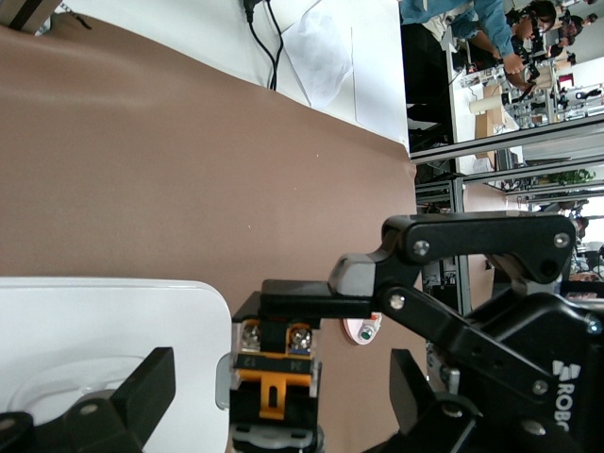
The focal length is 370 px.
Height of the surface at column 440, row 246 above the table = 46 cm.
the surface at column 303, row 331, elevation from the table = 42 cm.
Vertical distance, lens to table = 51 cm.
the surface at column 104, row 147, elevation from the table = 0 cm.
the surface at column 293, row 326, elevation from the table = 42 cm.
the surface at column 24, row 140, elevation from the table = 0 cm.
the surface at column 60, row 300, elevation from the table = 15 cm.
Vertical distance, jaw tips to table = 39 cm.
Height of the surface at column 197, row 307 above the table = 15 cm.
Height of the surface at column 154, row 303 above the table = 15 cm.
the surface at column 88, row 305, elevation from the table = 14 cm.
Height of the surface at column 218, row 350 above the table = 15 cm.
